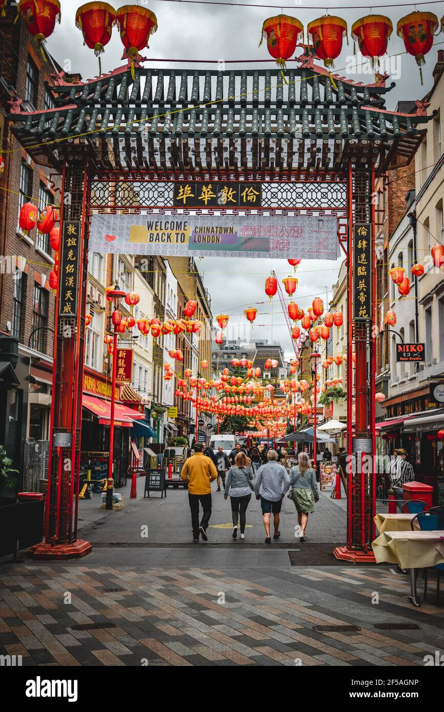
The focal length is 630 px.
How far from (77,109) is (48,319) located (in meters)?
12.1

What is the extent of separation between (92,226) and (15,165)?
841cm

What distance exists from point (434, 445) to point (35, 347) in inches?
563

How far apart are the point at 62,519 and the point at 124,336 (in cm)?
2455

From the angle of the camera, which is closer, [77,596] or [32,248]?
[77,596]

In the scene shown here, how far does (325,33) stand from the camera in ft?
34.8

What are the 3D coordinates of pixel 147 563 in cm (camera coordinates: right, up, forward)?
(-126, -353, 1066)

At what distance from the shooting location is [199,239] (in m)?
12.0

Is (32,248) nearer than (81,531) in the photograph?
No

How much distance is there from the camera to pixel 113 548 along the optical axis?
39.6ft

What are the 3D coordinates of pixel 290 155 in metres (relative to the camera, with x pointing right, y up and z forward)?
(1.24, 3.61, 11.28)

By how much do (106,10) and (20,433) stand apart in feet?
41.5

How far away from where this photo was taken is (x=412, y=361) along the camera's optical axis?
24.2m

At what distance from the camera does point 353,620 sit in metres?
7.20

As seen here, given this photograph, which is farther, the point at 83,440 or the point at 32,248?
the point at 83,440

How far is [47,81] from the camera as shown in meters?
22.7

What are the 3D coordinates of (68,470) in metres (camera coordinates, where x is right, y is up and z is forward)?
(-2.73, -2.05, 11.18)

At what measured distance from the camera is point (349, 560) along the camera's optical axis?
10.9 m

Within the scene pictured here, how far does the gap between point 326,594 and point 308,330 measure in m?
19.5

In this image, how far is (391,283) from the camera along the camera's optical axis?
100ft

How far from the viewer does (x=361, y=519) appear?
11.1m
